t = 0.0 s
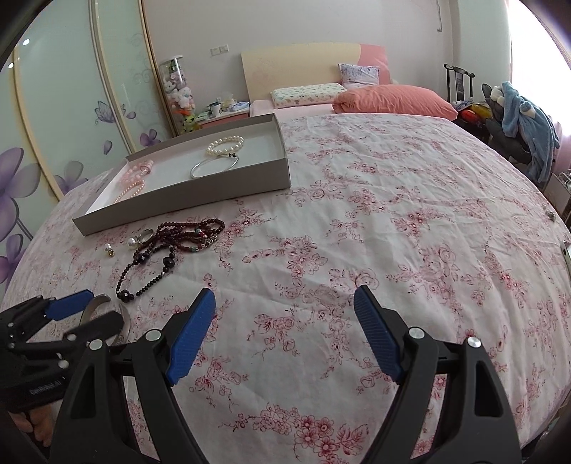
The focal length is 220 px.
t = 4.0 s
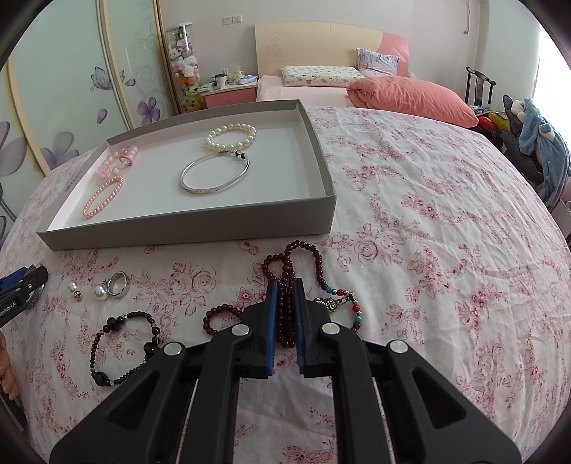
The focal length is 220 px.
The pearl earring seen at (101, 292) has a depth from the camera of 5 inches.
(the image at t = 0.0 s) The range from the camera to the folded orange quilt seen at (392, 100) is 36 inches.
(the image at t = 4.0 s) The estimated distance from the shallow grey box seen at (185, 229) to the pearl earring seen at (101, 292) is 3 inches.
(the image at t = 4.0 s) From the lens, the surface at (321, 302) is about 5 inches away.
